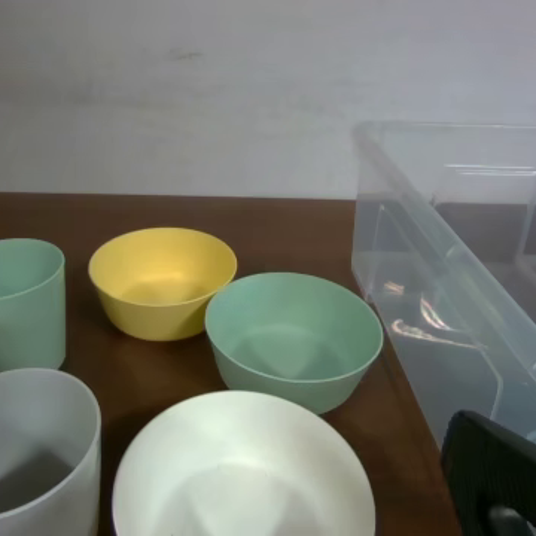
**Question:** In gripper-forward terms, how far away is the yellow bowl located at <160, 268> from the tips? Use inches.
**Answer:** 13.0 in

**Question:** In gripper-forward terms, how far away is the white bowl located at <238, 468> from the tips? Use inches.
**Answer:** 5.0 in

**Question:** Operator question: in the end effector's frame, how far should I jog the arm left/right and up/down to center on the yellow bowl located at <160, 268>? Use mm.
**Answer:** left by 55 mm and down by 124 mm

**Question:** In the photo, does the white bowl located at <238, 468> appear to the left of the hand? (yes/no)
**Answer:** no

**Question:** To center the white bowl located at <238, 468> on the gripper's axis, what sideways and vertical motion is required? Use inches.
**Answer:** right by 0.5 in and down by 5.9 in

